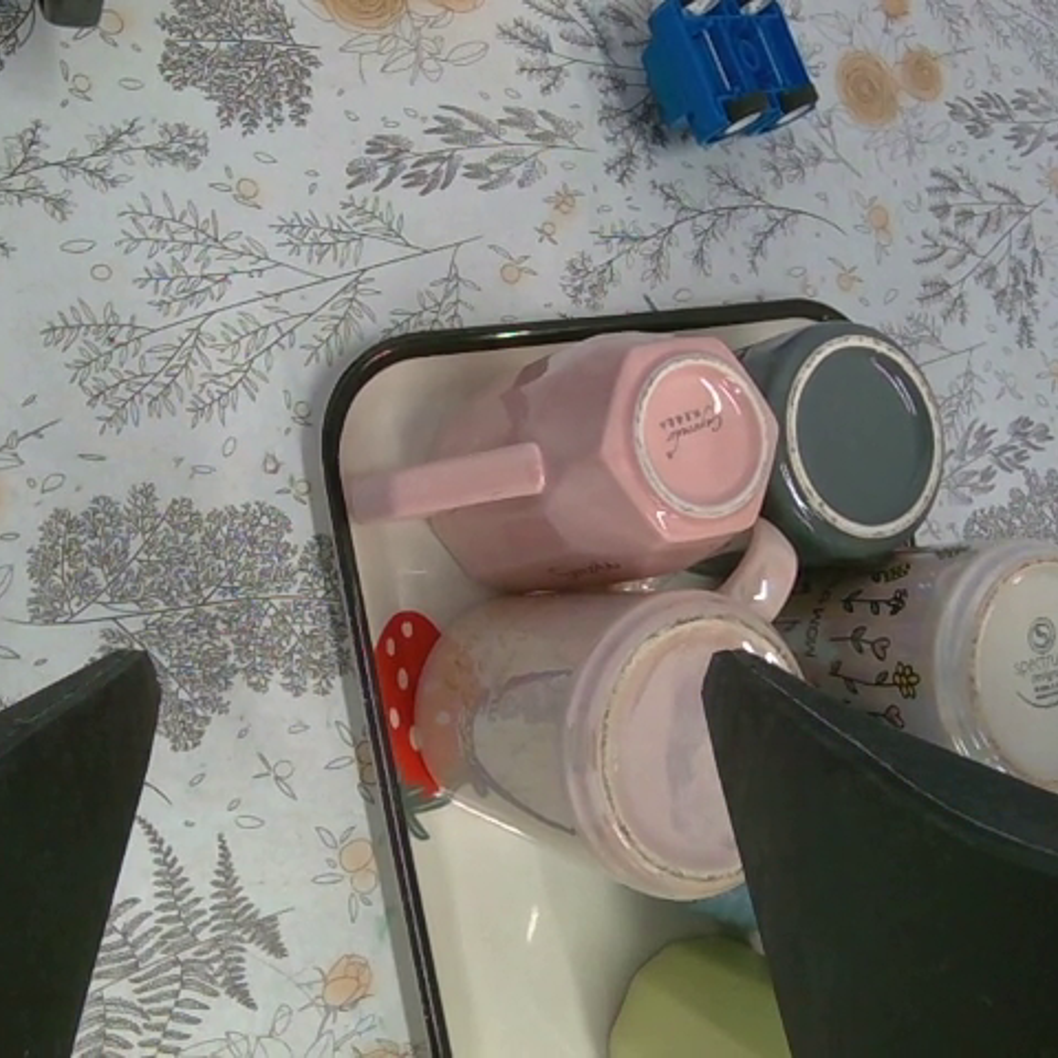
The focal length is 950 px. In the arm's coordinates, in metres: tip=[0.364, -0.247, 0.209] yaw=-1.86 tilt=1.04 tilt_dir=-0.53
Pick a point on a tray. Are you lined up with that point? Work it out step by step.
Tray: pixel (532, 937)
Going straight down, the gripper lands at: (224, 651)
Gap right in the picture ≈ 0.118 m
Gap up in the picture ≈ -0.107 m
Picture right, in the arm's axes = (cos(yaw), sin(yaw)) = (cos(-1.86), sin(-1.86)) = (-0.285, -0.958)
Picture up, in the arm's axes = (-sin(yaw), cos(yaw)) = (0.958, -0.285)
Move = gap right * picture right + gap up * picture up = 0.118 * (-0.285, -0.958) + (-0.107) * (0.958, -0.285) = (-0.136, -0.083) m
Goal = tip + move = (0.364, -0.247) + (-0.136, -0.083) = (0.228, -0.330) m
Distance to move = sqrt((-0.136)^2 + (-0.083)^2) = 0.159 m
Lined up (within 0.02 m)? 0.159 >= 0.02, so no
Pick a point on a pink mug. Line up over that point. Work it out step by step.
Pink mug: pixel (591, 483)
Going straight down, the gripper lands at: (224, 651)
Gap right in the picture ≈ 0.083 m
Gap up in the picture ≈ 0.049 m
Picture right, in the arm's axes = (cos(yaw), sin(yaw)) = (cos(-1.86), sin(-1.86)) = (-0.285, -0.958)
Picture up, in the arm's axes = (-sin(yaw), cos(yaw)) = (0.958, -0.285)
Move = gap right * picture right + gap up * picture up = 0.083 * (-0.285, -0.958) + 0.049 * (0.958, -0.285) = (0.023, -0.093) m
Goal = tip + move = (0.364, -0.247) + (0.023, -0.093) = (0.387, -0.340) m
Distance to move = sqrt(0.023^2 + (-0.093)^2) = 0.096 m
Lined up already (within 0.02 m)? 0.096 >= 0.02, so no
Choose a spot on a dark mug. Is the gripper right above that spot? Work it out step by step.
Dark mug: pixel (845, 384)
Going straight down, the gripper lands at: (224, 651)
Gap right in the picture ≈ 0.192 m
Gap up in the picture ≈ 0.092 m
Picture right, in the arm's axes = (cos(yaw), sin(yaw)) = (cos(-1.86), sin(-1.86)) = (-0.285, -0.958)
Picture up, in the arm's axes = (-sin(yaw), cos(yaw)) = (0.958, -0.285)
Move = gap right * picture right + gap up * picture up = 0.192 * (-0.285, -0.958) + 0.092 * (0.958, -0.285) = (0.033, -0.210) m
Goal = tip + move = (0.364, -0.247) + (0.033, -0.210) = (0.397, -0.457) m
Distance to move = sqrt(0.033^2 + (-0.210)^2) = 0.213 m
Lined up (within 0.02 m)? 0.213 >= 0.02, so no
